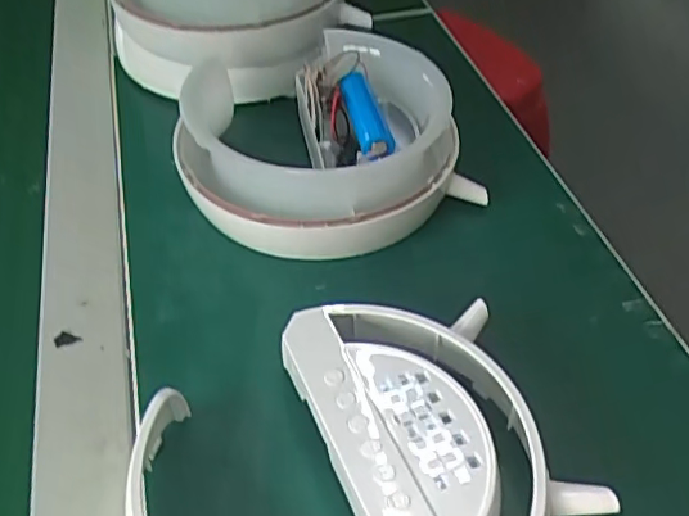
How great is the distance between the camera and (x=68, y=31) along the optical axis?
0.550m

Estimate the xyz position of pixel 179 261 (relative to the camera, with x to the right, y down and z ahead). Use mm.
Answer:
(-87, 2, 384)

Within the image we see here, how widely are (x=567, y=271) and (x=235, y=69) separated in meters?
0.240

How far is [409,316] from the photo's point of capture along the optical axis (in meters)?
0.311

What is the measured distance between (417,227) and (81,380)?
183mm

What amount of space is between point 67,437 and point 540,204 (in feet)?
0.891

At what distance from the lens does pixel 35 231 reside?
0.412 m

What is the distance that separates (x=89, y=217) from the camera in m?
0.402

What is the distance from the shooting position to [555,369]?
0.347 m

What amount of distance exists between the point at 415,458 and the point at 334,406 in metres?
0.038

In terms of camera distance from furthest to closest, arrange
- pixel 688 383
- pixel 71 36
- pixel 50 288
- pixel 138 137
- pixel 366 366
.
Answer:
pixel 71 36 → pixel 138 137 → pixel 50 288 → pixel 688 383 → pixel 366 366

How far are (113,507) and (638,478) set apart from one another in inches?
8.56

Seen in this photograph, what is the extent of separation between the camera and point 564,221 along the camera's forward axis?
0.402m

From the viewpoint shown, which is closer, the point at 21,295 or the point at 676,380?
the point at 676,380

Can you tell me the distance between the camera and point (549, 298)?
0.366 metres

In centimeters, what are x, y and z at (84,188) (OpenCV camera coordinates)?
(-15.3, -4.1, 42.7)

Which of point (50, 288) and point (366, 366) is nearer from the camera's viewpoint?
point (366, 366)

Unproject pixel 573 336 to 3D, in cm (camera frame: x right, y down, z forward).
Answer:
(11.1, 3.8, 35.1)

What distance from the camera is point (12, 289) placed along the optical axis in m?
0.390

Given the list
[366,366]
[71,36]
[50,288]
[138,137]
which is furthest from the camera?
[71,36]

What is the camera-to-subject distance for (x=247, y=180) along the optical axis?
368 millimetres

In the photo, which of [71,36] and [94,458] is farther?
[71,36]

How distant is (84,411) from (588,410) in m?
0.227
